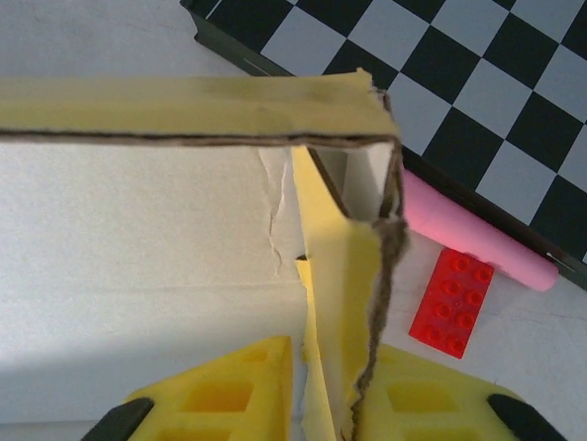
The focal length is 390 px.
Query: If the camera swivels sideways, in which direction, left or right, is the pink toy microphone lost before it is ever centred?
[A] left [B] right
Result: [A] left
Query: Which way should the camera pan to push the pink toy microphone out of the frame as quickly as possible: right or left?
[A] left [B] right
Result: [A] left
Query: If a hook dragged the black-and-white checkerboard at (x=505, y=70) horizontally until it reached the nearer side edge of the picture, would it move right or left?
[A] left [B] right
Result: [B] right
